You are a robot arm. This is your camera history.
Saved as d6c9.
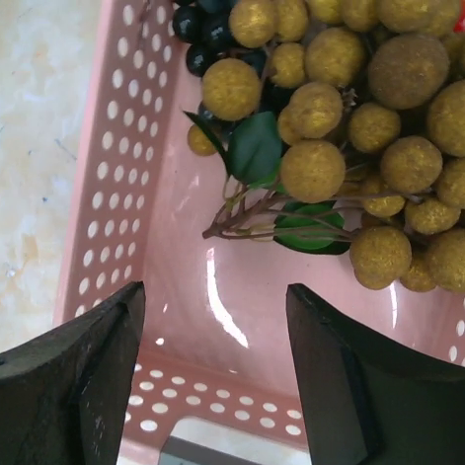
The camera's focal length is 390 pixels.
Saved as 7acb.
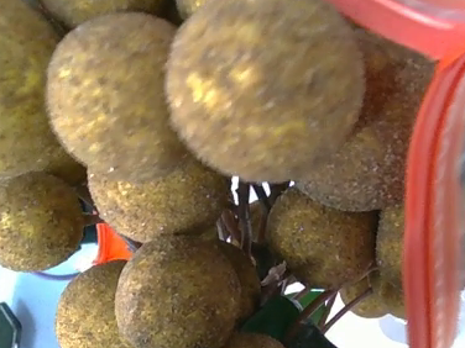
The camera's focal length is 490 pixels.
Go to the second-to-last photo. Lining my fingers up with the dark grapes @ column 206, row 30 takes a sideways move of 0.006 m to the left.
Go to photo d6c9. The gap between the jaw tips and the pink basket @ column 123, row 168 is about 0.097 m.
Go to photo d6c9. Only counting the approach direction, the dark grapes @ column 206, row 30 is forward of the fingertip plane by 0.130 m.
